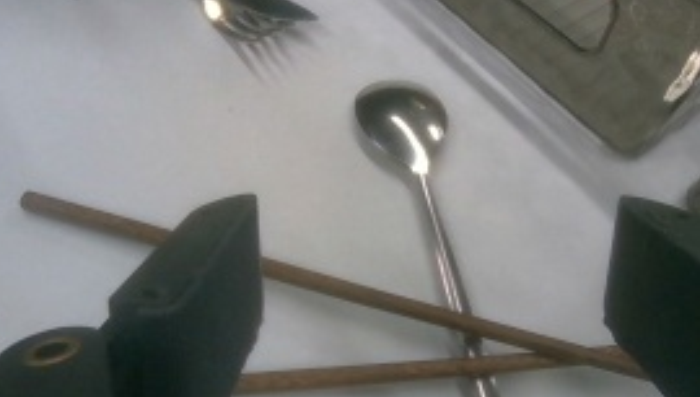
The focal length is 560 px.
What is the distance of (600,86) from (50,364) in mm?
209

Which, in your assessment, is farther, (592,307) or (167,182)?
(167,182)

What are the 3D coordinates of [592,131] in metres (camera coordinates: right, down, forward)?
(0.102, -0.028, 0.231)

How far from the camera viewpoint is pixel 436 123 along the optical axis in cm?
23.5

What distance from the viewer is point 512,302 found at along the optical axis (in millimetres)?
195

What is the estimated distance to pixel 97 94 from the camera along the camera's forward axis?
24.4 cm

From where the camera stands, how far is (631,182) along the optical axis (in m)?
0.220

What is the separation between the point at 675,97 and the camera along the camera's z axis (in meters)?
0.196

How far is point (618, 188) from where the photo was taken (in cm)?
21.9

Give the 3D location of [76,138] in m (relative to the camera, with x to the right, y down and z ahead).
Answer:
(-0.109, -0.024, 0.232)

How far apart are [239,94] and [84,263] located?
0.092 metres

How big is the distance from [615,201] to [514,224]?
0.043 metres

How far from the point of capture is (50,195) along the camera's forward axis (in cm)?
21.2

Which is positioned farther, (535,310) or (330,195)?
(330,195)

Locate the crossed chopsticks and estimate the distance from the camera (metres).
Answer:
(382, 299), 0.187 metres

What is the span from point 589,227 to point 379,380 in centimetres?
10.0

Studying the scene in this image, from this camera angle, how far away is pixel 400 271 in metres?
0.201

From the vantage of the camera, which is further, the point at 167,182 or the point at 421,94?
the point at 421,94
